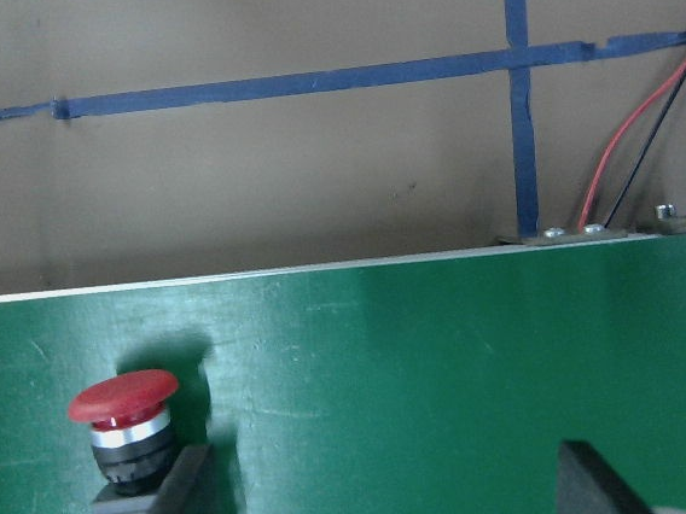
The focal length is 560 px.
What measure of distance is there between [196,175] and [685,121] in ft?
0.80

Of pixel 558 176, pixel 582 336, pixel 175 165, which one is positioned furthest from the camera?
pixel 175 165

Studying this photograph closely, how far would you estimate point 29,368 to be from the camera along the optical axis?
0.779ft

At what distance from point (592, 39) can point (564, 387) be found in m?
0.17

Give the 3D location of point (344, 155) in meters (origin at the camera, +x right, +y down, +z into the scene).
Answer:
(0.001, -0.052, 0.285)

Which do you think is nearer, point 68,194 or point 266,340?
point 266,340

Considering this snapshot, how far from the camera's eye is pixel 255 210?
0.959 feet

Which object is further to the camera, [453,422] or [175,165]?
[175,165]

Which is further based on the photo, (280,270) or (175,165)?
(175,165)

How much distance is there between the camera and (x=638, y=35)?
0.27 meters

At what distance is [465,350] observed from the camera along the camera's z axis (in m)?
0.22

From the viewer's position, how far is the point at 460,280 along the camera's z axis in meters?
0.21

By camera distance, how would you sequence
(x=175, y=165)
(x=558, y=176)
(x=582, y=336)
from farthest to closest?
1. (x=175, y=165)
2. (x=558, y=176)
3. (x=582, y=336)

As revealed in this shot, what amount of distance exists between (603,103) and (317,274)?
0.545ft

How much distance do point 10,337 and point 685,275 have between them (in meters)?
0.27

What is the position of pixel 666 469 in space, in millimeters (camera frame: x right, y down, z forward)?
(122, 80, 211)

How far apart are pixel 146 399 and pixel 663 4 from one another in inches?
11.47

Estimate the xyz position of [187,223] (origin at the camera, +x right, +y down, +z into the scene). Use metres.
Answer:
(-0.082, -0.018, 0.296)

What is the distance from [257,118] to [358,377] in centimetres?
14.5

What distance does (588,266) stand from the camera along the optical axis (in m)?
0.21

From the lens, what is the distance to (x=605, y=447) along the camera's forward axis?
0.21 meters

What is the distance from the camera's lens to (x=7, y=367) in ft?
0.78

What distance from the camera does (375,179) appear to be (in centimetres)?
28.5
